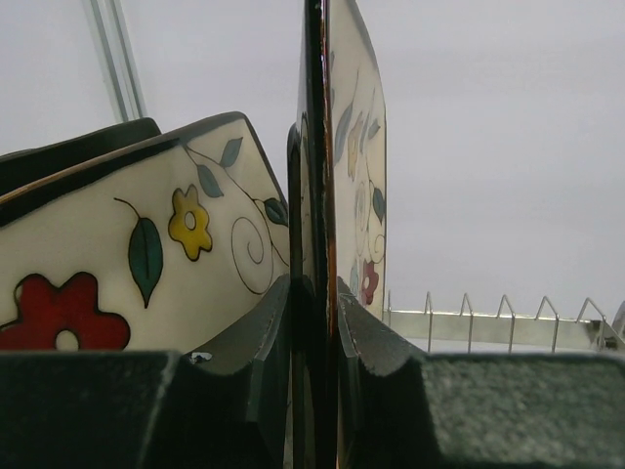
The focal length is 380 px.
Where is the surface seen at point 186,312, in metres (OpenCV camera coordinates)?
(-0.052, 0.029, 0.156)

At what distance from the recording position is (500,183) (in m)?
0.471

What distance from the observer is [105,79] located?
1.572 ft

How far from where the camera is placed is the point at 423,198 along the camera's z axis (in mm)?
496

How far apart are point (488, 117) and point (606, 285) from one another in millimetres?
279

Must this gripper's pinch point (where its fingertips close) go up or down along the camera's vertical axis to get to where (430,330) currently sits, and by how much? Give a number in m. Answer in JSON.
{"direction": "down", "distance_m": 0.058}

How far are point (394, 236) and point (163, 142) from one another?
0.405m

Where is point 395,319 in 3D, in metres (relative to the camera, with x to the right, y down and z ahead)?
(0.068, 0.066, 0.324)

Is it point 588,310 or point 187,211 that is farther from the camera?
point 588,310

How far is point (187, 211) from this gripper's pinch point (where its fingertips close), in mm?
67

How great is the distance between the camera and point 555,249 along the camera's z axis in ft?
1.617

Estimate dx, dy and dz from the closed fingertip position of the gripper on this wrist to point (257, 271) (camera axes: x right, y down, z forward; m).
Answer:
(-0.032, 0.001, 0.073)

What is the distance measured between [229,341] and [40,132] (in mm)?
598

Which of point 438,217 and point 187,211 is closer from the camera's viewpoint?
point 187,211

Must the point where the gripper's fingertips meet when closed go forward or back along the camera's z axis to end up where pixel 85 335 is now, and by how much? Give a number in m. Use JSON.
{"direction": "back", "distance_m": 0.040}

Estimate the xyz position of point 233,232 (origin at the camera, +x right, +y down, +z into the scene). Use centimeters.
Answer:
(-4.4, -0.5, 20.9)

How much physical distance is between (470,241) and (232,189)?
1.260ft

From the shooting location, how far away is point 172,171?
164 millimetres

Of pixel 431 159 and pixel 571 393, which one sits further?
pixel 431 159

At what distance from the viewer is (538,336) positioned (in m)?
0.309

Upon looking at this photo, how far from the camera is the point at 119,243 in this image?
0.129 meters

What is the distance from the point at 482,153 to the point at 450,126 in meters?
0.052

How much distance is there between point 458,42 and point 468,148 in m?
0.118

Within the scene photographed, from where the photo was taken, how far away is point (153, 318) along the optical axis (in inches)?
5.42

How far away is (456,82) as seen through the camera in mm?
433

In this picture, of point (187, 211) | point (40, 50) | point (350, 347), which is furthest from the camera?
point (40, 50)

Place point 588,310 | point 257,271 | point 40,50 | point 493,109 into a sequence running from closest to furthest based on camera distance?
point 257,271, point 493,109, point 40,50, point 588,310
